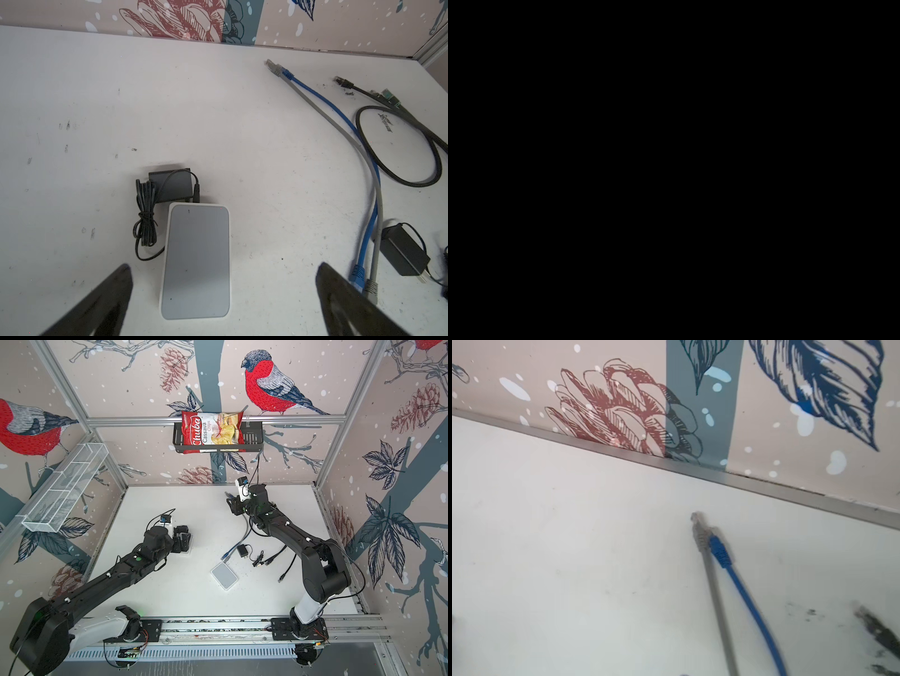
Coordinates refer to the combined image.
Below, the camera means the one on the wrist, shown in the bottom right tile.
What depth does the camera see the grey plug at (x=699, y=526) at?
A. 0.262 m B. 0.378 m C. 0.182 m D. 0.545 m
B
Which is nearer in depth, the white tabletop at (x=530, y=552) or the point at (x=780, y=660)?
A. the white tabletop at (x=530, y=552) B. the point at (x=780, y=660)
B
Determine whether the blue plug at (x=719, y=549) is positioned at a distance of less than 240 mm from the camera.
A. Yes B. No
B
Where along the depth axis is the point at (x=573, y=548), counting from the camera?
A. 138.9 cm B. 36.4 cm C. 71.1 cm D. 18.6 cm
B
